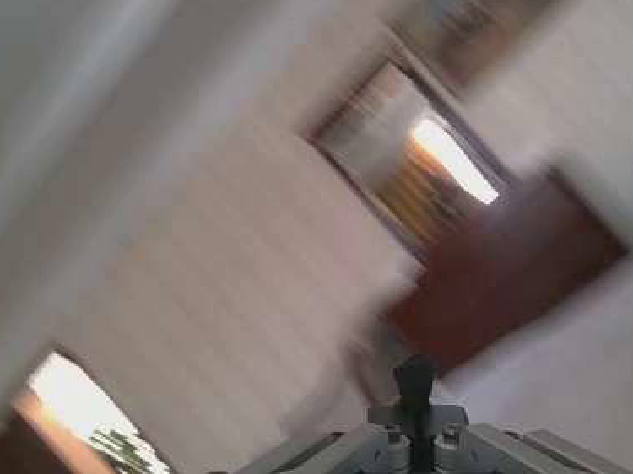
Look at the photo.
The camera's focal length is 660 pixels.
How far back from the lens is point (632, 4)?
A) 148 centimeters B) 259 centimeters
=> B)
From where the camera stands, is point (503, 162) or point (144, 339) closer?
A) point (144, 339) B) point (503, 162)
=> B)
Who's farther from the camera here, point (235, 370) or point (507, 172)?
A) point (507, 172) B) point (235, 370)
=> B)
